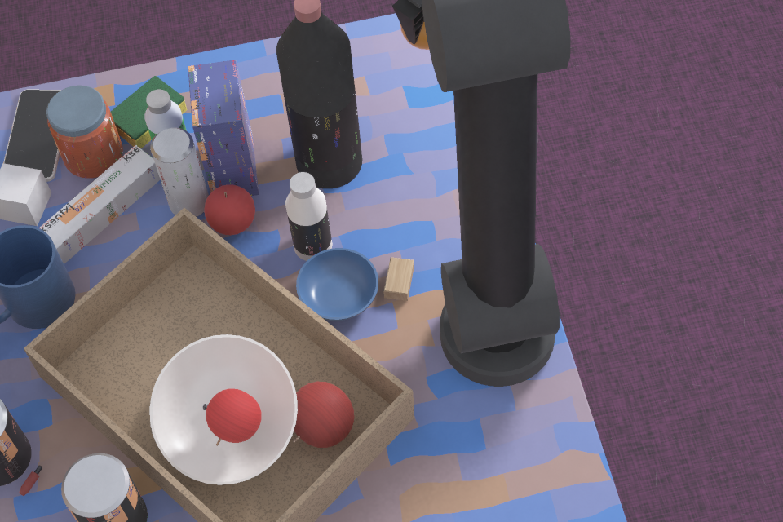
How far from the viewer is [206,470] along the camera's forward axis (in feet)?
5.18

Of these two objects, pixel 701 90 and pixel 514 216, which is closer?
pixel 514 216

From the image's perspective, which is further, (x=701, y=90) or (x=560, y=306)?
(x=701, y=90)

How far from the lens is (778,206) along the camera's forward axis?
2.63 m

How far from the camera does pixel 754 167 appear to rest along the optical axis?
2.68 m

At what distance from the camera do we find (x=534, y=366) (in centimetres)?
163.6

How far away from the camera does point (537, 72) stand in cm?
127.6

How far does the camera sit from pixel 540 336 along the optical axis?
1606 millimetres

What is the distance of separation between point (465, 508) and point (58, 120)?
0.71 m

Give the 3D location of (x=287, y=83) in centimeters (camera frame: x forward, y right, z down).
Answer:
(164.5, -12.3, -21.1)

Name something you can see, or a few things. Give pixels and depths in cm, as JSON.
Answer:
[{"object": "bottle", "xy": [320, 96], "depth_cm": 164.4}, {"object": "box", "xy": [223, 126], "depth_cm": 167.6}]

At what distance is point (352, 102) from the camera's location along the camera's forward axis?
5.575 feet

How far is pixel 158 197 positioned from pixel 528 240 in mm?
562

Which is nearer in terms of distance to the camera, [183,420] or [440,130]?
[183,420]

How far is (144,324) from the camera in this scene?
1.72 meters

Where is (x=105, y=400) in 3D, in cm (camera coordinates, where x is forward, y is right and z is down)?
(166.5, -34.4, 16.7)

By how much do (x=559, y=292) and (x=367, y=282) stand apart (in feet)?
2.95

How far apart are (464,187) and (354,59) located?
551 millimetres
